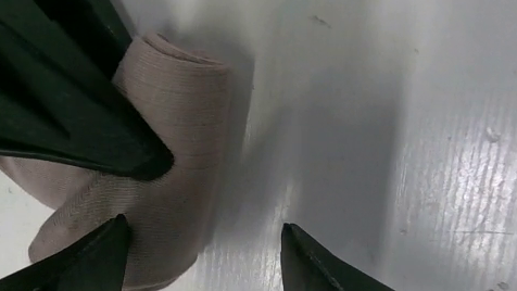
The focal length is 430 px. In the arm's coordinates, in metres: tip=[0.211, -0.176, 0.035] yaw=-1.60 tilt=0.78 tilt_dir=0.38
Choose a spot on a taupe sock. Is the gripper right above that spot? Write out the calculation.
Taupe sock: at (177, 88)
Spot straight below the gripper: (233, 212)
Offset right in the image ≈ -0.009 m
Offset up in the image ≈ 0.049 m
Image right, in the arm's axes = (cos(yaw), sin(yaw)) = (cos(-1.60), sin(-1.60)) = (-0.029, -1.000)
Image up, in the arm's axes = (-sin(yaw), cos(yaw)) = (1.000, -0.029)
Move = offset right * image right + offset up * image up = -0.009 * (-0.029, -1.000) + 0.049 * (1.000, -0.029) = (0.049, 0.008) m
Target = tip + move = (0.211, -0.176) + (0.049, 0.008) = (0.260, -0.168) m
Distance to move = sqrt(0.049^2 + 0.008^2) = 0.050 m
Lined up (within 0.02 m)? 0.050 >= 0.02, so no
